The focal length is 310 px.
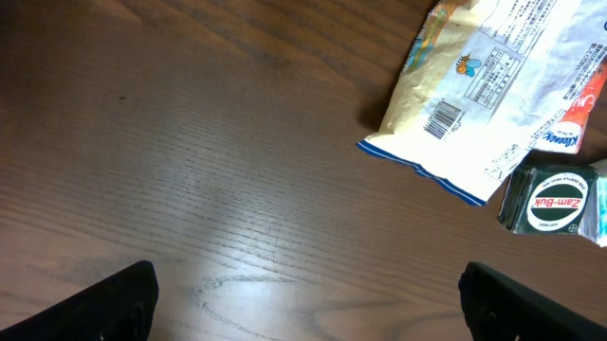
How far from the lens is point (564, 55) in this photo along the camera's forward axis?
0.645 ft

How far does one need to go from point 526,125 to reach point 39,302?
16.53 inches

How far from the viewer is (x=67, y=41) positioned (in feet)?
0.70

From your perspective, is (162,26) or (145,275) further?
(162,26)

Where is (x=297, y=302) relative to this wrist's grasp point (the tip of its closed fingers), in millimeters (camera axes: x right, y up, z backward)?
(-8, -94, -204)

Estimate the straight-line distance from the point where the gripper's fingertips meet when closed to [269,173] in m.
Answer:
0.17

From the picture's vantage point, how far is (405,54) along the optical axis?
23.8 centimetres

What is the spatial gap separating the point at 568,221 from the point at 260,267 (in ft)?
0.91

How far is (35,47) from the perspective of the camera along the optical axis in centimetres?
21.2

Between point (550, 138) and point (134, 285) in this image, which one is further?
point (550, 138)

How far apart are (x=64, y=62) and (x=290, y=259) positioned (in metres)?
0.23

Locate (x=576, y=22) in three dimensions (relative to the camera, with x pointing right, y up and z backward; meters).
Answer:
(0.168, 0.093, -0.190)

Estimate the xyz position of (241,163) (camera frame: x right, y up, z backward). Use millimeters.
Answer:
(-53, 6, -251)

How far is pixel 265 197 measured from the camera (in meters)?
0.26

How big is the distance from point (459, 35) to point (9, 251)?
1.289 ft

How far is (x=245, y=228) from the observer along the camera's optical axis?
270mm

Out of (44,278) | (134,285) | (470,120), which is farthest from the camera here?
(44,278)

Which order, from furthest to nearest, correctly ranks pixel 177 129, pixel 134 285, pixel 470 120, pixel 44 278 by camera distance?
1. pixel 44 278
2. pixel 177 129
3. pixel 470 120
4. pixel 134 285

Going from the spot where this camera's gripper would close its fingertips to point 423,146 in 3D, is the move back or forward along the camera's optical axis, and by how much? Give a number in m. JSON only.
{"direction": "forward", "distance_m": 0.124}

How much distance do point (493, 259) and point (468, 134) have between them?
166 mm

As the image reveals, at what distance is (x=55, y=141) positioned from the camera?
0.23 metres

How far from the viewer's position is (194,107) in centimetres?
23.5

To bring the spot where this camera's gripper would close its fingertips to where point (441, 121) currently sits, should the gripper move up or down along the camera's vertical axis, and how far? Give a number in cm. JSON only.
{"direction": "up", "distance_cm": 6.8}

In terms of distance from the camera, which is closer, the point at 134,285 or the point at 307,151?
the point at 134,285

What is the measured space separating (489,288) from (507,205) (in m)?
0.23

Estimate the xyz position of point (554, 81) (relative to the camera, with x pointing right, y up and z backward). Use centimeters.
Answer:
(16.4, 5.9, -20.1)

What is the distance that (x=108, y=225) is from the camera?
257mm
